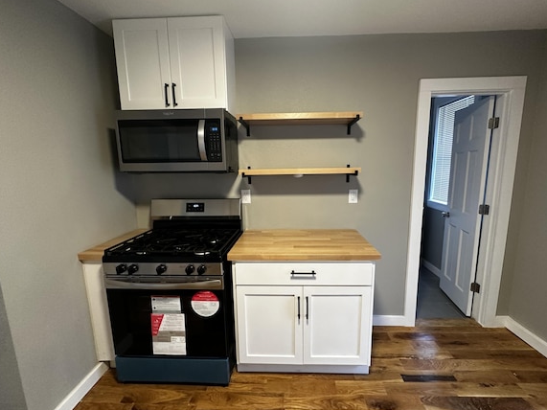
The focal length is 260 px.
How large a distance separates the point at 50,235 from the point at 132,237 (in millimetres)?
557

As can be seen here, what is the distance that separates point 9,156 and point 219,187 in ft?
4.03

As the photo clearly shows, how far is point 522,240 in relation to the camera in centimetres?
206

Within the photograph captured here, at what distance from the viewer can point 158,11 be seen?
1.70 meters

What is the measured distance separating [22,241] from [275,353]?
156 centimetres

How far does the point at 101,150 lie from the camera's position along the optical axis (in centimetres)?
191

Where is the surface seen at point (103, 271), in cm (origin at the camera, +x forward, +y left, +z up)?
(165, 104, -41)

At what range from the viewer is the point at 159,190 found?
2256 mm

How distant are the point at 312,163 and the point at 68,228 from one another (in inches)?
67.7

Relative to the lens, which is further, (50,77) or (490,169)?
(490,169)

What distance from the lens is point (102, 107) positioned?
1942mm

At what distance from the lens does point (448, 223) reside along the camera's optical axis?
275cm

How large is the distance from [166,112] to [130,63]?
1.48 feet

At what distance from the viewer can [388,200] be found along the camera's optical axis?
2.14 meters

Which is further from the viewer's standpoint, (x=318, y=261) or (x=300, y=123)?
(x=300, y=123)

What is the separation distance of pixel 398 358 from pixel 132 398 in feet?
6.02

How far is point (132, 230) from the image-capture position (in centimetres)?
227

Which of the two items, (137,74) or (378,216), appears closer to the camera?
(137,74)

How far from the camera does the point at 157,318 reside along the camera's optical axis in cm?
169

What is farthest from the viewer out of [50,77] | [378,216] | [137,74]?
[378,216]

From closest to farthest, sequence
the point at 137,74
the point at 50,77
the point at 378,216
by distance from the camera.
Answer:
the point at 50,77 → the point at 137,74 → the point at 378,216

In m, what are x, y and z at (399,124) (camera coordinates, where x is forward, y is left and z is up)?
(2.04, -1.02, 0.65)

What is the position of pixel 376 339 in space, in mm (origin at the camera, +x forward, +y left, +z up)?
(2109, -855, -1115)
